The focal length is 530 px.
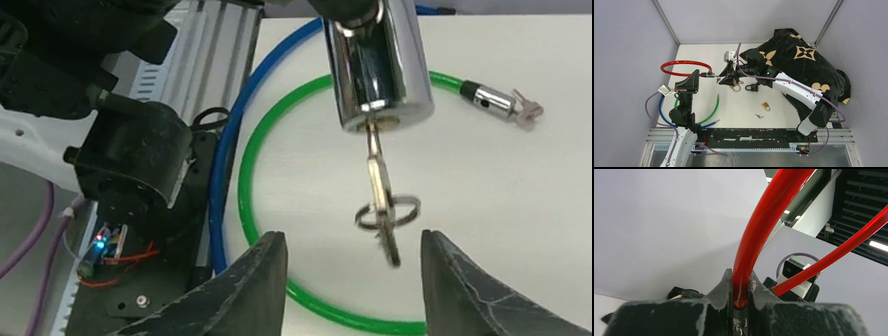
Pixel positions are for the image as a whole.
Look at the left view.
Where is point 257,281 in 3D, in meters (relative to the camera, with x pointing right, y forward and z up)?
(-0.007, 0.104, -0.022)

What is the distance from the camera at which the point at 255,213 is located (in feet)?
1.722

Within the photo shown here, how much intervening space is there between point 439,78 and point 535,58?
0.383 ft

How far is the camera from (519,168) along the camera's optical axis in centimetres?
50.3

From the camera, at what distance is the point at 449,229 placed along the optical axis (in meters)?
0.481

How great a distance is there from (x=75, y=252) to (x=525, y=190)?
43.8 cm

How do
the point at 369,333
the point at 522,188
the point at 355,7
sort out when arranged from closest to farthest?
the point at 355,7
the point at 369,333
the point at 522,188

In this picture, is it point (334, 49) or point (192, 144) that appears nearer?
point (334, 49)

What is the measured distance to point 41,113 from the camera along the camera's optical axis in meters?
0.329

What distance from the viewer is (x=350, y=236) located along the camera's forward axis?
494 mm

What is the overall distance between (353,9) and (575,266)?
420 millimetres

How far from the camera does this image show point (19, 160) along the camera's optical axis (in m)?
0.415

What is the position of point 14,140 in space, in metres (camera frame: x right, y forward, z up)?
(-0.197, 0.398, 0.020)

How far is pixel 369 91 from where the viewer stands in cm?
12.4

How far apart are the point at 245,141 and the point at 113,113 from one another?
18.2 cm

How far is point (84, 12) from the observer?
0.263 m

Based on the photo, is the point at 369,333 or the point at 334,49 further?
the point at 369,333

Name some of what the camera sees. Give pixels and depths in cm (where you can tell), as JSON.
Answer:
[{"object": "small ring", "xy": [387, 214]}, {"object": "key", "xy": [377, 173]}, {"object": "chrome barrel", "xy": [377, 51], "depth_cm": 12.3}]
